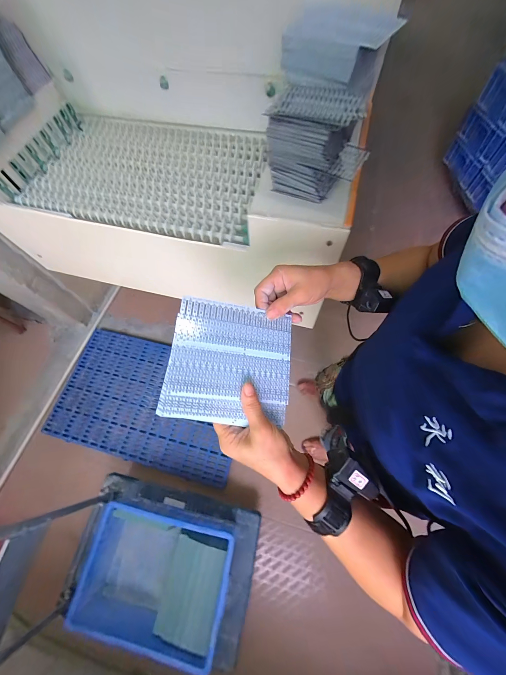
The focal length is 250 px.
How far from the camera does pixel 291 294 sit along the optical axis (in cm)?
33.4

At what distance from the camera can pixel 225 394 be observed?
11.83 inches

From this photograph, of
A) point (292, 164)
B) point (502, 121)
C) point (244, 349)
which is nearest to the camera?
point (244, 349)

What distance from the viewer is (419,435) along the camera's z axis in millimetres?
222

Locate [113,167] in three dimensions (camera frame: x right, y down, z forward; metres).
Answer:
(-0.395, -0.484, 0.720)

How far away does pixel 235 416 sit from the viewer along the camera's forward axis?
299mm

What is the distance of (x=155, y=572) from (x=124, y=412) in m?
0.673

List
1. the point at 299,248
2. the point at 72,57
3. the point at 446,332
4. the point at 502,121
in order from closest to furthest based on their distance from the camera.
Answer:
1. the point at 446,332
2. the point at 299,248
3. the point at 72,57
4. the point at 502,121

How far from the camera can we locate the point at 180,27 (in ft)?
1.642

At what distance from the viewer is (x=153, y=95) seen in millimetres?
862

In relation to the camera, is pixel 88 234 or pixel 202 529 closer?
pixel 88 234

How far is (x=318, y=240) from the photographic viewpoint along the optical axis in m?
0.498

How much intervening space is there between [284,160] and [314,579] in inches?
54.87

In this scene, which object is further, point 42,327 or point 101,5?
point 42,327

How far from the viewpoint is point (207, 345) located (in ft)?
1.012

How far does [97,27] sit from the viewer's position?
0.638 metres

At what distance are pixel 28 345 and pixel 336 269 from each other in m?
1.858

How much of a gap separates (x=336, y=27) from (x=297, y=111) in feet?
0.798

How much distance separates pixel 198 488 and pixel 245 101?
4.717ft

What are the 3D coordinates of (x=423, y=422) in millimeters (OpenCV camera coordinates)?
(149, 74, 222)

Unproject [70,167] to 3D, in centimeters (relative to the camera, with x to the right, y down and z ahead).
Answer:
(-51.9, -48.3, 72.1)

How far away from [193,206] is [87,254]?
0.391m

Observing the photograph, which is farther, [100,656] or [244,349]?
[100,656]
